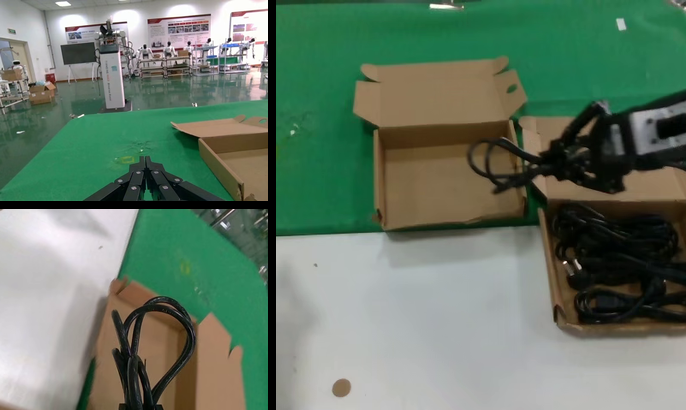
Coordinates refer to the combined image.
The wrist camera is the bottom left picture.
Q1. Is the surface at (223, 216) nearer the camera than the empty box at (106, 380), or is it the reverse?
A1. the empty box at (106, 380)

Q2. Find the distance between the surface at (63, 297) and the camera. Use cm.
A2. 40.6 centimeters

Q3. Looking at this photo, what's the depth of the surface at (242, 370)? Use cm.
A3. 62.2 centimeters

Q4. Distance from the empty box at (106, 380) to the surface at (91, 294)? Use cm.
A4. 17.1 centimeters

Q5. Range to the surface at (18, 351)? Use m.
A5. 0.325 meters

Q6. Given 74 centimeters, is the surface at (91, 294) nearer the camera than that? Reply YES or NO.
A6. YES

